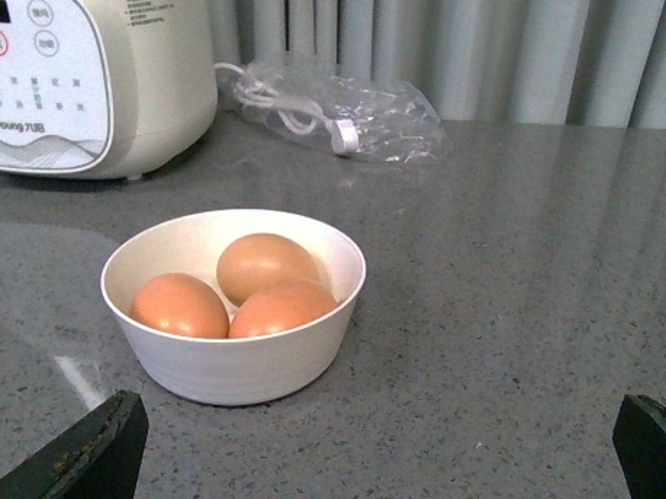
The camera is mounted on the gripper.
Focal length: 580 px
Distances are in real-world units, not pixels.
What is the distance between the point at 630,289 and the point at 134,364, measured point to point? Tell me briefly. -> I'd say 286 mm.
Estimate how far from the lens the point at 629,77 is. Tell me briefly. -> Maybe 655 mm.
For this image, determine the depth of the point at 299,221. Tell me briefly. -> Its depth is about 308 mm.
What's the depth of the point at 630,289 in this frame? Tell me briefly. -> Somewhere near 348 mm.
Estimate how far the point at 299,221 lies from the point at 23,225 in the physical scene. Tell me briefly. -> About 221 mm apart.
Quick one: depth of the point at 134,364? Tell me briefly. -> Around 272 mm.
